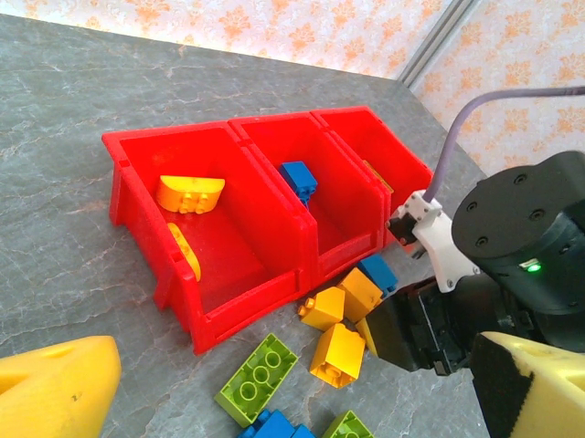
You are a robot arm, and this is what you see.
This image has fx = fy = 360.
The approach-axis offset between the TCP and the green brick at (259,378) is 5.1 in.
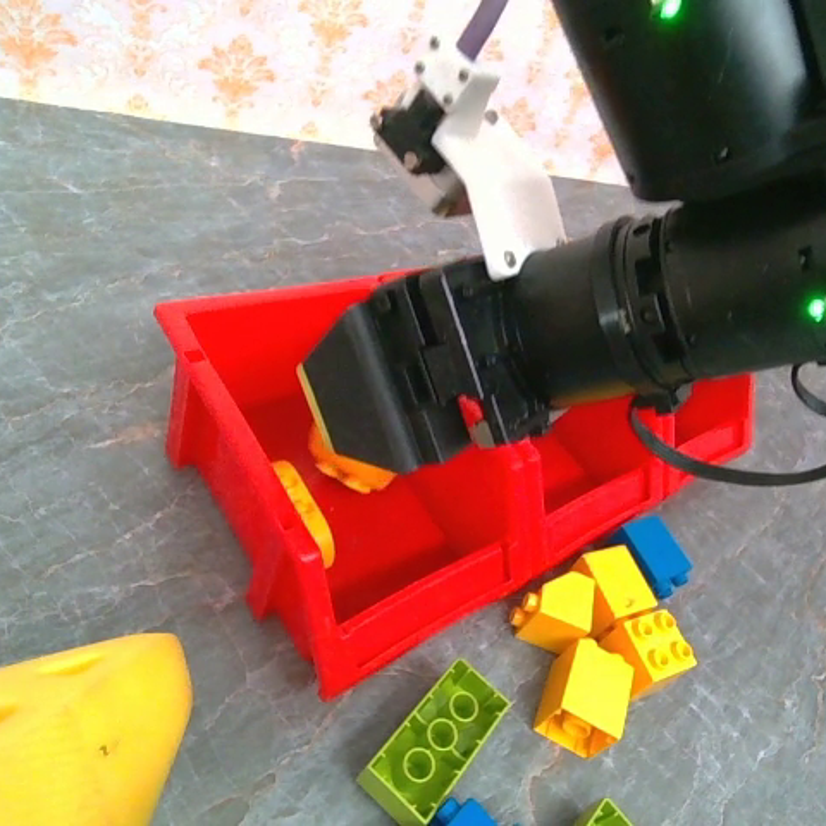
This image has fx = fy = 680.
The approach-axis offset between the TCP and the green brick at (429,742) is 4.8 in.
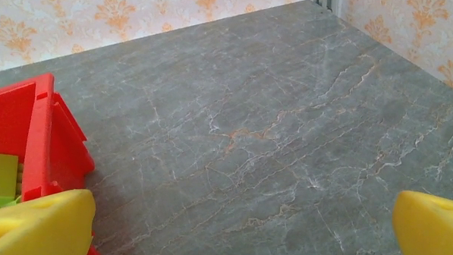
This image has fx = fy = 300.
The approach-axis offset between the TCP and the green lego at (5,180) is 3.4 in.
